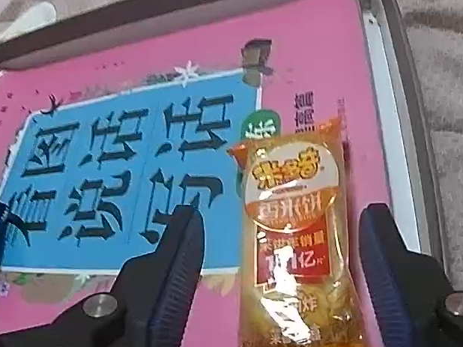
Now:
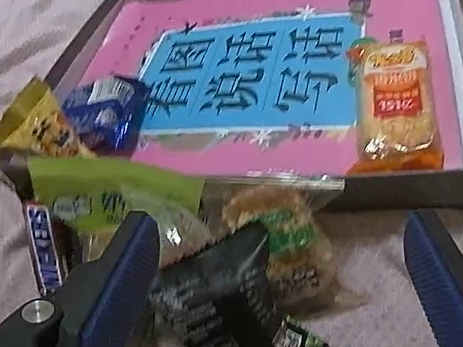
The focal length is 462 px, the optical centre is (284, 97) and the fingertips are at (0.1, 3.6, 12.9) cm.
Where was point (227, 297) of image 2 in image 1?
out of view
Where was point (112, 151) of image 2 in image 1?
out of view
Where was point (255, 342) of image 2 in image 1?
out of view
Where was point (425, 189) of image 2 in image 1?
out of view
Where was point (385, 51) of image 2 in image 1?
[278, 153]
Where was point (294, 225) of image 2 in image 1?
out of view
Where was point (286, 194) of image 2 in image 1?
out of view
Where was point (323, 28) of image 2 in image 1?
[207, 99]
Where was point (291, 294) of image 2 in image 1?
out of view
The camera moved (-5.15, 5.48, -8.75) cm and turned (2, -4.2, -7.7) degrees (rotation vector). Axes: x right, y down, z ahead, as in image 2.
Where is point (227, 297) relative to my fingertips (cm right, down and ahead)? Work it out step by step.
Same point in image 1: out of view, so can't triangulate
Estimated depth ~ 14.9 cm
Right of the camera ~ -2.0 cm
Down from the camera ~ 6.9 cm
Offset = (right, down, depth) - fingertips = (-2.0, 6.9, 14.9) - (0.1, 3.6, 12.9) = (-2.1, 3.3, 2.0) cm
Is that point where the fingertips would close? no
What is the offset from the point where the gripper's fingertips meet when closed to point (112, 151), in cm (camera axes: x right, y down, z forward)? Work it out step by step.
Same point in image 1: out of view, so can't triangulate
Estimated depth ~ 27.7 cm
Right of the camera ~ -10.9 cm
Down from the camera ~ 3.4 cm
Offset = (right, down, depth) - fingertips = (-10.9, 3.4, 27.7) - (0.1, 3.6, 12.9) = (-11.0, -0.2, 14.8) cm
Is that point where the fingertips would close? no
